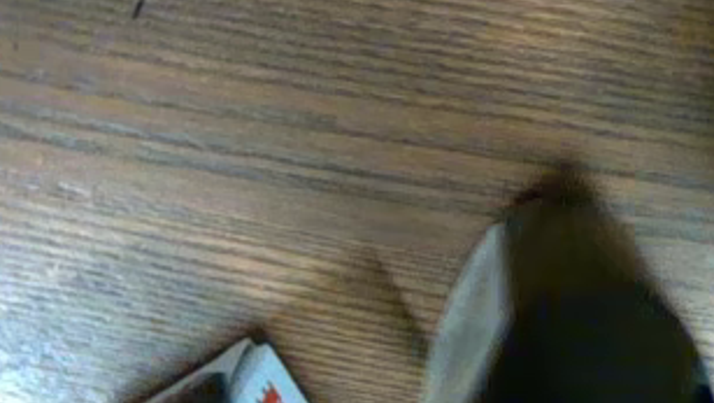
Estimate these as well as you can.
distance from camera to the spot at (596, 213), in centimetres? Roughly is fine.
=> Somewhere near 14 cm.
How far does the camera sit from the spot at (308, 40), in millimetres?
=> 147 mm or so.
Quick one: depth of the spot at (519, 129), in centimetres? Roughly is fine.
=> About 14 cm from the camera.
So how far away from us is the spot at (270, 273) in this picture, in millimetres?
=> Maybe 160 mm.
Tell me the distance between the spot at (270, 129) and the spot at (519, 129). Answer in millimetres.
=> Roughly 49 mm.
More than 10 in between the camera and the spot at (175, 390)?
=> No
